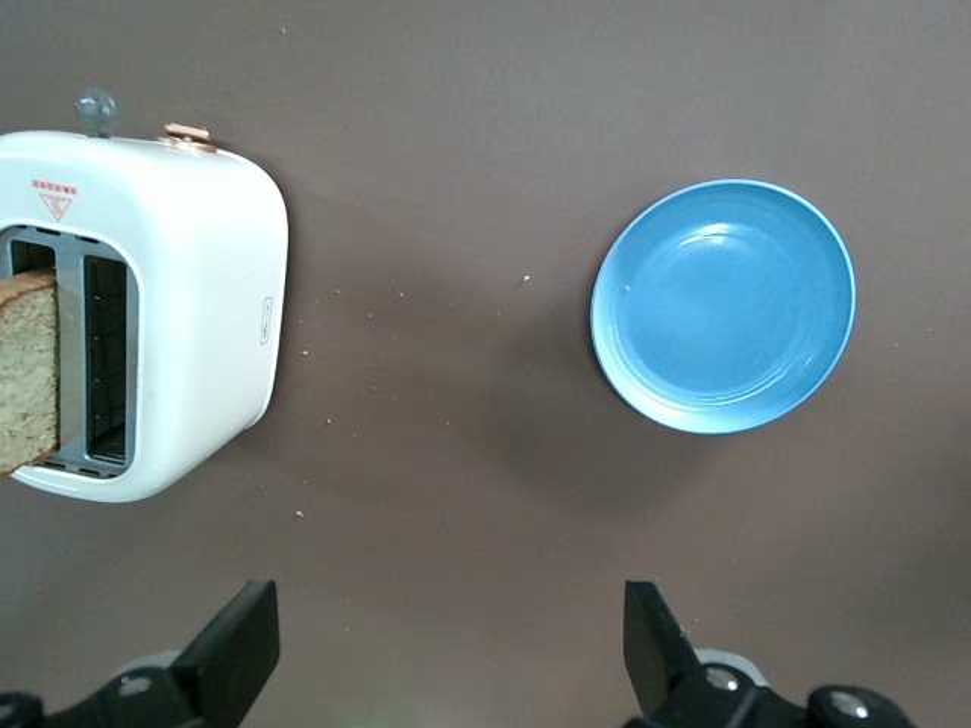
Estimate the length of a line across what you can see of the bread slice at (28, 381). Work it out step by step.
True size ≈ 11.2 cm
Edges: (28, 273), (28, 463)
Apparent size = 463 − 273 = 190 px
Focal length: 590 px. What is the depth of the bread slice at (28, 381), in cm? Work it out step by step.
Depth = focal length × true size / apparent size = 590 × 11.2 / 190 = 34.8 cm
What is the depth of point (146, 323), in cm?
33.2
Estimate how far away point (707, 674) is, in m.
0.11
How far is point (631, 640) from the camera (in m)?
0.14
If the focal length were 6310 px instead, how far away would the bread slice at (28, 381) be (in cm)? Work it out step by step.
Depth = focal length × true size / apparent size = 6310 × 11.2 / 190 = 372.0 cm
